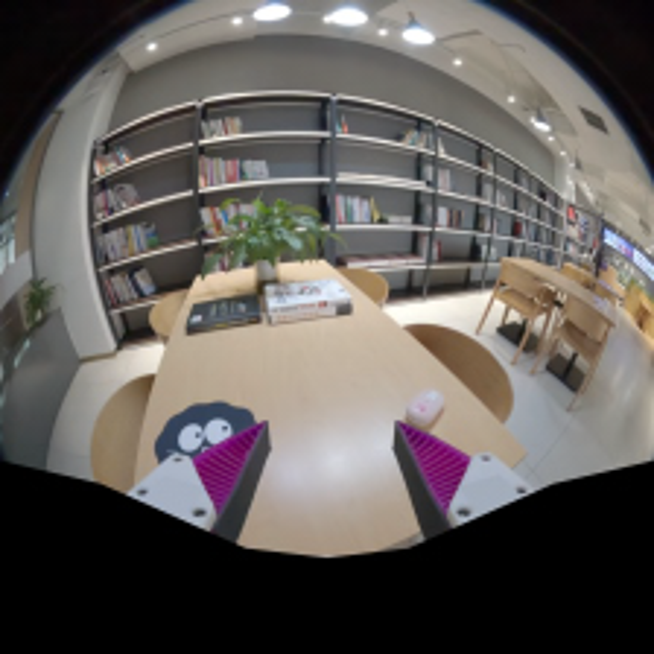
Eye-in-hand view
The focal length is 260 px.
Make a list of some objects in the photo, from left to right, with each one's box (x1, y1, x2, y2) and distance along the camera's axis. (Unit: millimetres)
metal bookshelf: [88, 91, 587, 318], 2366 mm
wooden chair: [149, 289, 187, 342], 968 mm
black cartoon mouse pad: [155, 403, 257, 464], 406 mm
black book: [187, 295, 260, 333], 783 mm
green potted plant: [201, 199, 345, 292], 777 mm
wooden chair: [339, 269, 388, 307], 1254 mm
wooden chair: [406, 324, 514, 423], 688 mm
pink computer mouse: [406, 388, 444, 429], 423 mm
wooden chair: [476, 257, 555, 365], 1645 mm

